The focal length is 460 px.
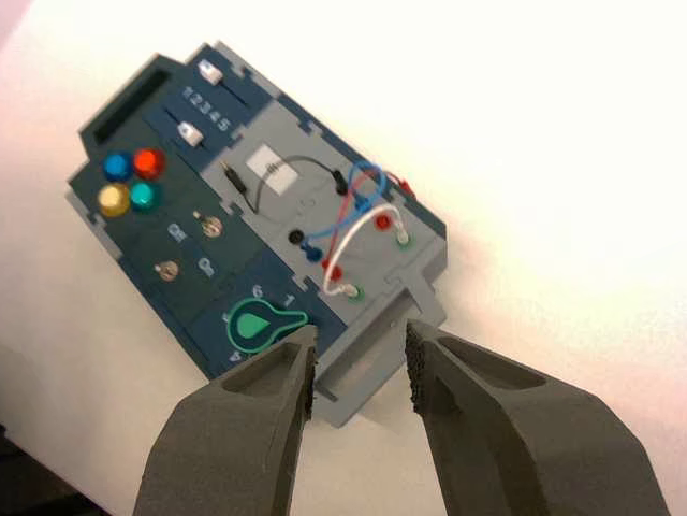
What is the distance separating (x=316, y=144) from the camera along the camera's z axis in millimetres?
408

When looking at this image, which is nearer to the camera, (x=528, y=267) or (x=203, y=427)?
(x=203, y=427)

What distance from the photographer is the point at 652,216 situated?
403 mm

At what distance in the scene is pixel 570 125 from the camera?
442 millimetres

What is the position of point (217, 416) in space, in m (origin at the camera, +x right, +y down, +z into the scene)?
(-0.021, 0.027, 0.076)

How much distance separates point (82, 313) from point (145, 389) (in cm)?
12.8

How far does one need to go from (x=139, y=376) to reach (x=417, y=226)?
0.34 metres

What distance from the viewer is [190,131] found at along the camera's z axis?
0.42 m

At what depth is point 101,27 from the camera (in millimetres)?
642

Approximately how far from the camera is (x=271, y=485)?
0.07 metres

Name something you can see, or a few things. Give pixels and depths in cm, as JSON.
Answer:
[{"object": "bottom switch", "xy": [167, 270], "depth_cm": 40.3}]

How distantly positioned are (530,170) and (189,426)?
43.5cm

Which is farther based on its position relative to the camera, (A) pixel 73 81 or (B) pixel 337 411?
(A) pixel 73 81

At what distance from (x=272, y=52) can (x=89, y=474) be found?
516 mm

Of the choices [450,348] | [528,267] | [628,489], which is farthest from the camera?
[528,267]

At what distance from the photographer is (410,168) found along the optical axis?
47.0 cm

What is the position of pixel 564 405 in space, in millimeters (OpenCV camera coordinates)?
(39, 26, 81)

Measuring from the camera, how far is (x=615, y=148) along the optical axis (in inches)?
16.76
